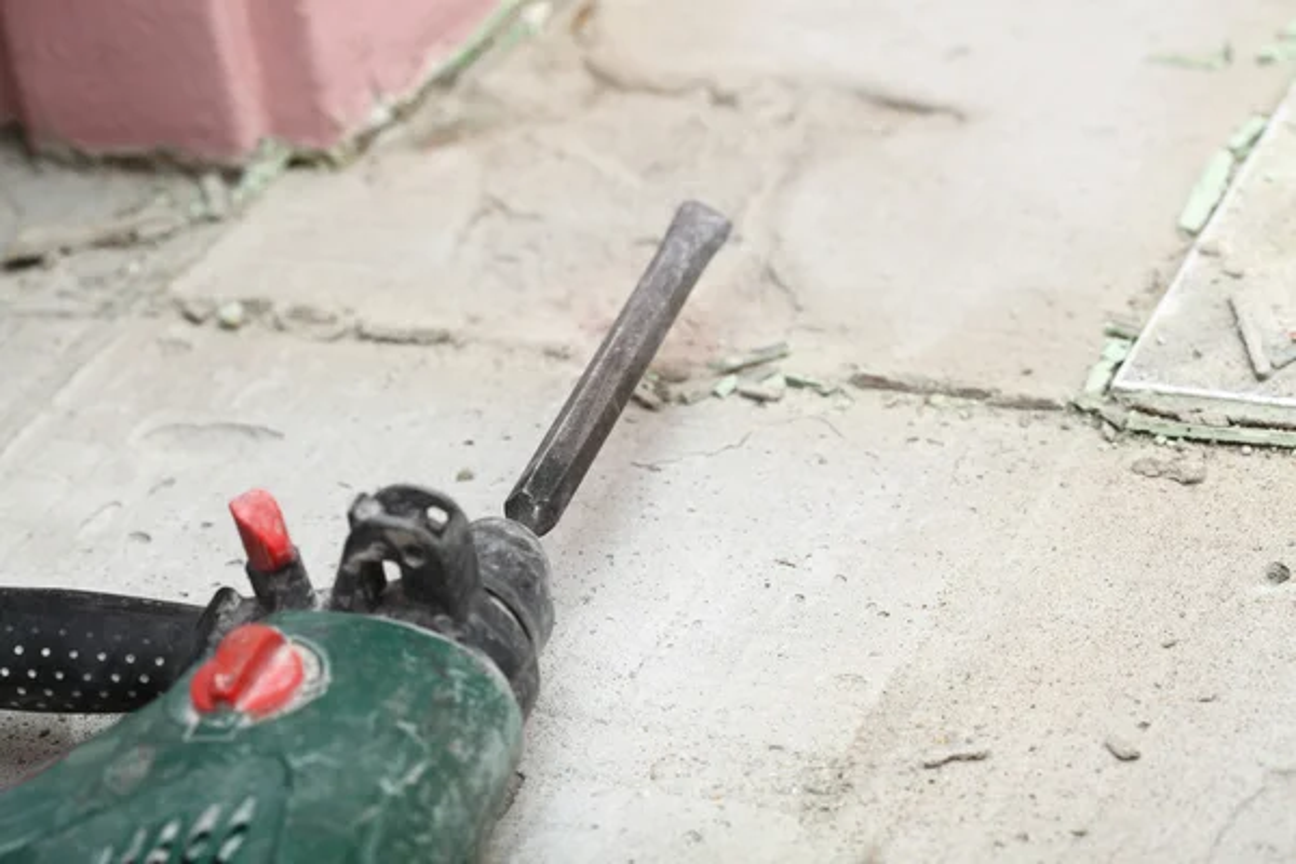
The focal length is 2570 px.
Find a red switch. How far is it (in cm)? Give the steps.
Location: (249, 672)
Edges: (191, 694), (297, 655)
Apparent span = √((297 − 191)² + (694 − 655)²) = 113 px
Actual span ≈ 4.2 cm
Distance from the camera = focal length × actual span ÷ apparent span = 2570 × 4.2 ÷ 113 = 95.5 cm
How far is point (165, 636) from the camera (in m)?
1.06
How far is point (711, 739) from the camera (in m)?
1.10
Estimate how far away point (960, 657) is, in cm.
112.1
